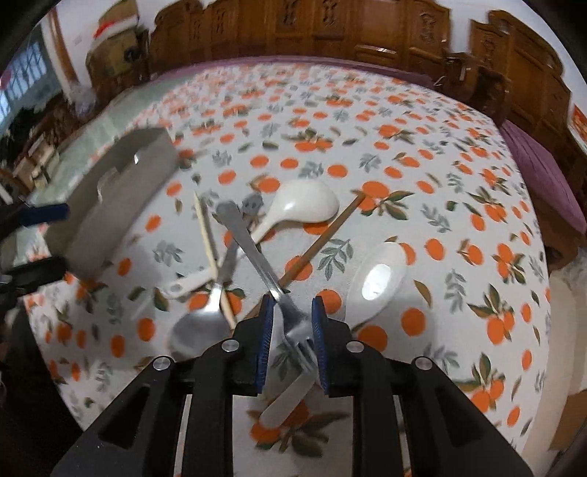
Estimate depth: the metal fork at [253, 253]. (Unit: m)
about 0.178 meters
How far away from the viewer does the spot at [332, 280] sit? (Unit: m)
about 0.168 meters
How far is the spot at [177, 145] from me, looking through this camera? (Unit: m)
about 0.287 meters
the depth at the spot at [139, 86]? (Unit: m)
about 1.091 meters
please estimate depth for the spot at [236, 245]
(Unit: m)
about 0.185 meters
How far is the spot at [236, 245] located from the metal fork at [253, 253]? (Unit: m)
about 0.018 meters
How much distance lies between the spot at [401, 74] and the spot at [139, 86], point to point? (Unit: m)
about 1.760 meters
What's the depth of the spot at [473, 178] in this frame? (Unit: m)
about 0.216 meters
